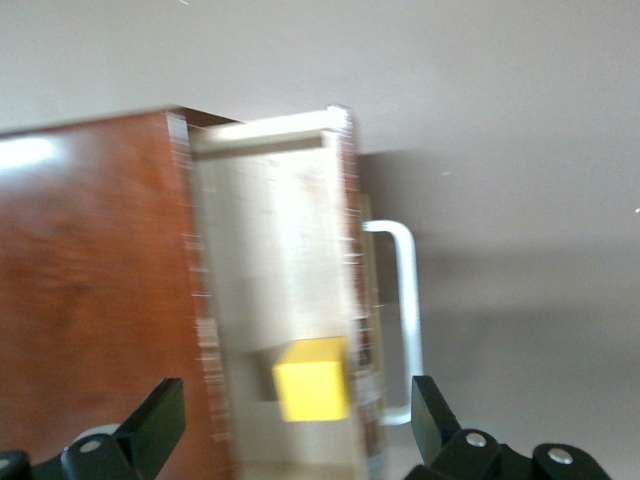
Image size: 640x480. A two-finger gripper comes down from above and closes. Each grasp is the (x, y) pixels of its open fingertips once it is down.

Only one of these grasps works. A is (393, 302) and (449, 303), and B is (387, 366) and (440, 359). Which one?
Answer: B

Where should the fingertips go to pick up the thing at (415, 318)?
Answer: [[392, 336], [432, 340]]

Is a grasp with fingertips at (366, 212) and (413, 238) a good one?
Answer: Yes

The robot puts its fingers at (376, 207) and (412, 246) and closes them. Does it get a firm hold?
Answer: No

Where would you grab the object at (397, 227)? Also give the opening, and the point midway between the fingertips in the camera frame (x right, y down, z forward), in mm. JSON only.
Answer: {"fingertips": [[382, 238], [402, 210]], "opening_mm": 37, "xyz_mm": [76, -21, 423]}

